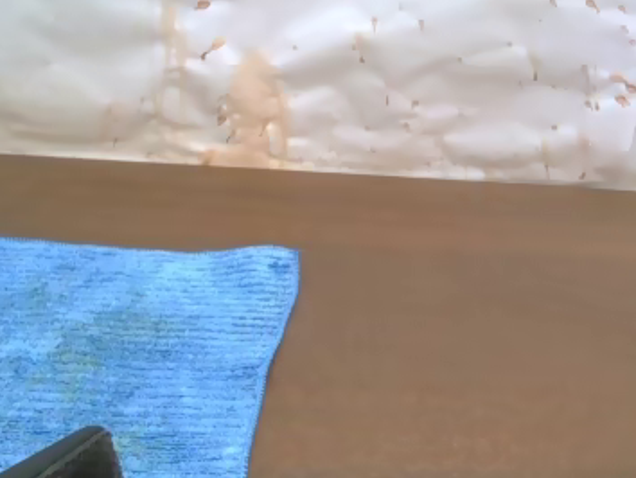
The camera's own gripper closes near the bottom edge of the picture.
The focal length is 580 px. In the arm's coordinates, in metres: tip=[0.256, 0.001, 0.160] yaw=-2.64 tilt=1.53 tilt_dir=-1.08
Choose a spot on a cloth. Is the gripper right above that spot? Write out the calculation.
Cloth: pixel (22, 371)
Where the gripper would land: below the image
Error right in the image ~ -0.209 m
Error up in the image ~ 0.175 m
Image right, in the arm's axes = (cos(yaw), sin(yaw)) = (cos(-2.64), sin(-2.64)) = (-0.877, -0.481)
Image up, in the arm's axes = (-sin(yaw), cos(yaw)) = (0.481, -0.877)
Move = error right * image right + error up * image up = -0.209 * (-0.877, -0.481) + 0.175 * (0.481, -0.877) = (0.267, -0.053) m
Target = tip + move = (0.256, 0.001) + (0.267, -0.053) = (0.523, -0.052) m
Length of the move = sqrt(0.267**2 + (-0.053)**2) = 0.272 m
Lined up (within 0.02 m)? 0.272 >= 0.02, so no
